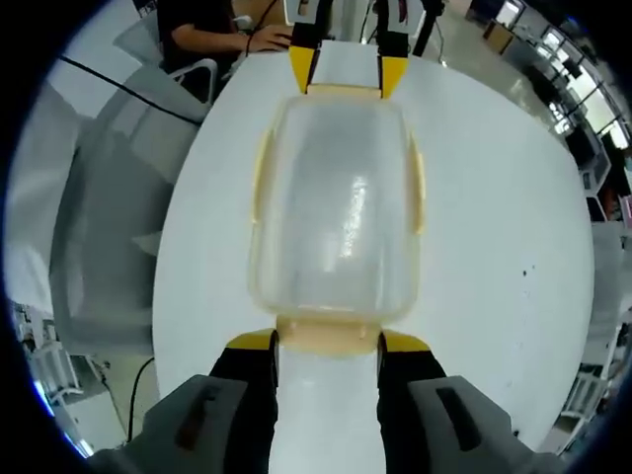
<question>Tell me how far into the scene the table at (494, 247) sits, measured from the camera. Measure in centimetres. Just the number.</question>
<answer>23.8</answer>
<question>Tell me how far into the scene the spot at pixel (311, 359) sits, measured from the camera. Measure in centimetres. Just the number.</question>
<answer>21.4</answer>
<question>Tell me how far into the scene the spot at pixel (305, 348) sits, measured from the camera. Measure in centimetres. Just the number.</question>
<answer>11.6</answer>
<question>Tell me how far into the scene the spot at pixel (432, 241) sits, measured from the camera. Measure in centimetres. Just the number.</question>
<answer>23.9</answer>
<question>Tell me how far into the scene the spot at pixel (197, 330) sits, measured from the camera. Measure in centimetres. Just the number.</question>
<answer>21.9</answer>
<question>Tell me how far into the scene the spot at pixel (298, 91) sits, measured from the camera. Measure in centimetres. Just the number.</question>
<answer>28.6</answer>
